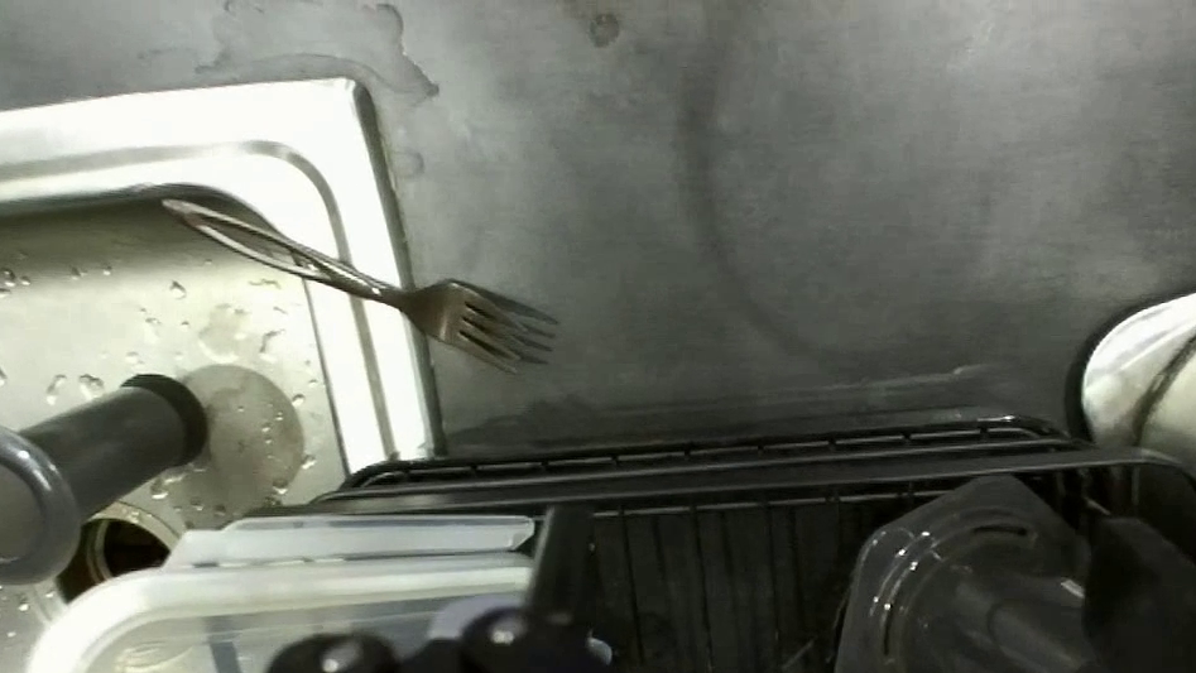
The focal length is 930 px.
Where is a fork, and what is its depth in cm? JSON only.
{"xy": [483, 323], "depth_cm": 38.4}
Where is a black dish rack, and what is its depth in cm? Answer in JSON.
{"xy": [735, 519], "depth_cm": 37.5}
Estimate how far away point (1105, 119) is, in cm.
34.1
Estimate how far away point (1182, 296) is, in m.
0.358
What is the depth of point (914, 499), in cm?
35.0
